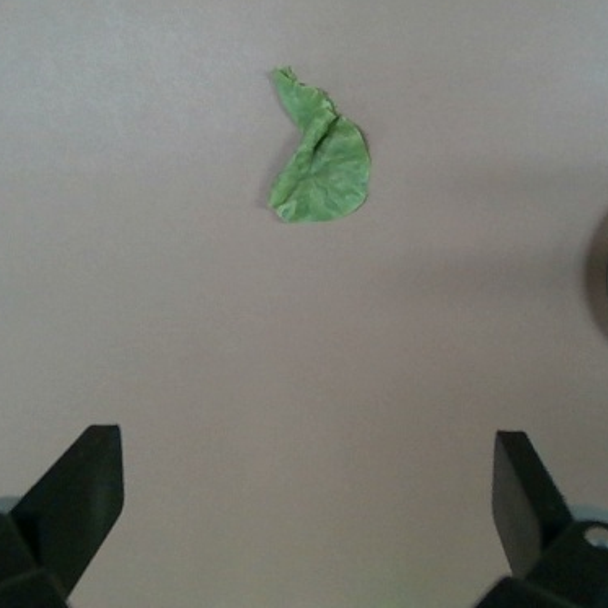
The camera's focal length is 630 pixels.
Q: What's the vertical misalignment between the gripper heading and the wrinkled green lettuce at (323,183), seen in the wrist cam?
A: 6.2 cm up
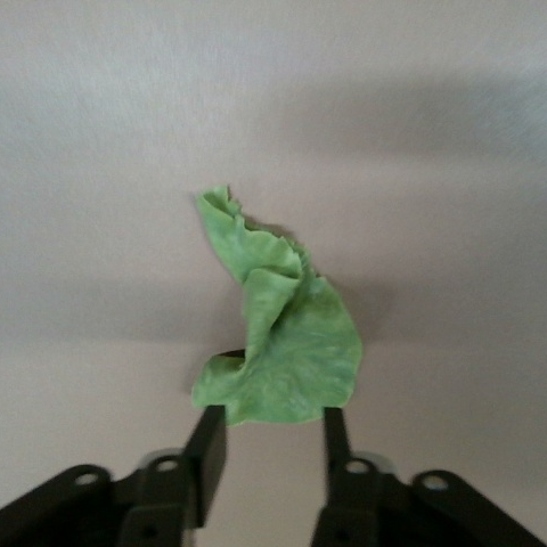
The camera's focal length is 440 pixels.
Q: What's the vertical misalignment between the gripper heading and the wrinkled green lettuce at (295,369), seen in the wrist cam?
A: 0.4 cm up
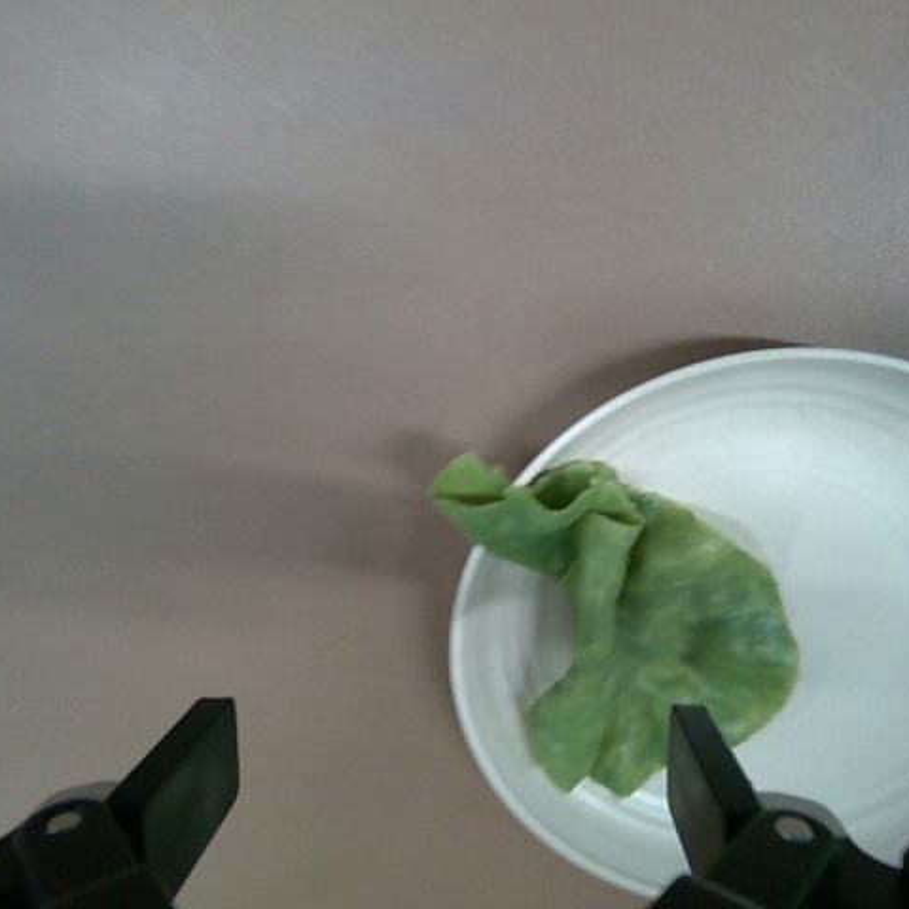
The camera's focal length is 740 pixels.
Q: What's the vertical misalignment between the gripper heading and the wrinkled green lettuce at (680,623), seen in the wrist cam?
A: 0.4 cm up
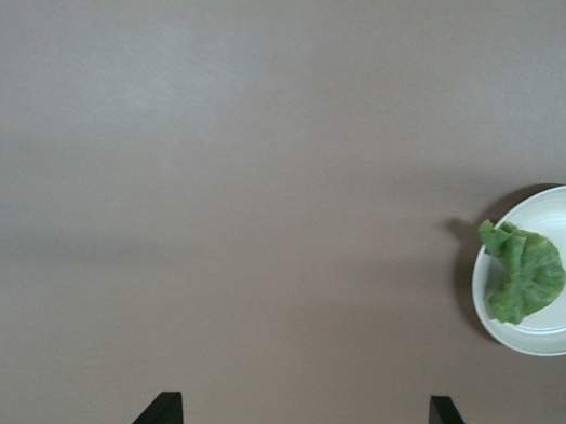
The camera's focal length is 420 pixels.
Q: What's the vertical misalignment between the gripper heading and the wrinkled green lettuce at (537,277), seen in the wrist cam?
A: 1.4 cm up
